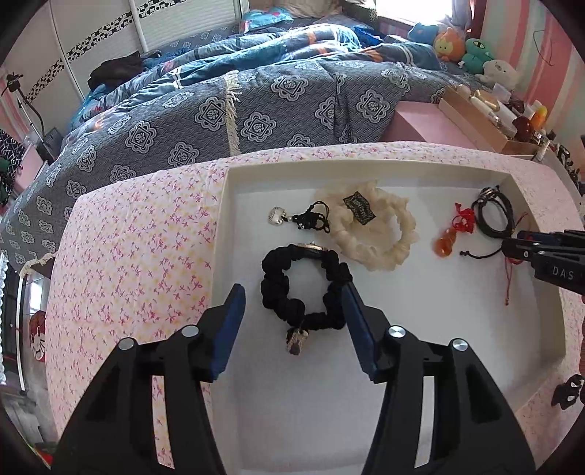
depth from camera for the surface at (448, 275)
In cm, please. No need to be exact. 15 cm.
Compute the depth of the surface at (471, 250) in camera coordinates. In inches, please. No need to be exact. 6 in.
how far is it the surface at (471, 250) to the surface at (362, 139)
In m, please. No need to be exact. 0.43 m.
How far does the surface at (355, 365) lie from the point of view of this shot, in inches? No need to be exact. 5 in.
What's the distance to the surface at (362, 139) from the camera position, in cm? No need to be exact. 51 cm.
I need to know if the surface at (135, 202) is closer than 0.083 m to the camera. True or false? False.
